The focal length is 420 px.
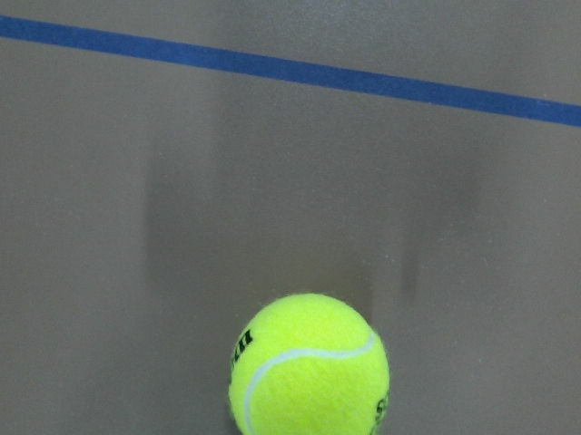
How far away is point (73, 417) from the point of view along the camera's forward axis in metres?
0.220

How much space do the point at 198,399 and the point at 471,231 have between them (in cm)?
16.6

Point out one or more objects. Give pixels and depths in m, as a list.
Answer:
- ball [309, 368]: 0.153 m

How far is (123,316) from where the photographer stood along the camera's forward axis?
0.216 metres

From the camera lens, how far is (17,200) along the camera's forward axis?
21.1 centimetres

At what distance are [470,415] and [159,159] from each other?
0.210 m

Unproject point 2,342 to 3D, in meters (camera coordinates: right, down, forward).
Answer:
(-0.150, 0.066, 0.217)

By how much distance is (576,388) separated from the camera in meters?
0.221

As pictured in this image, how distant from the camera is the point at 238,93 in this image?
207mm

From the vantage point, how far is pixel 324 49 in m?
0.206

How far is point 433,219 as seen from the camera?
0.213m

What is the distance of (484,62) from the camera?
0.679ft

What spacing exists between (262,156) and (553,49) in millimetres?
153

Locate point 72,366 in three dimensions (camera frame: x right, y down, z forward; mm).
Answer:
(-114, 79, 218)

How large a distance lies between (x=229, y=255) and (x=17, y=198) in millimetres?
110
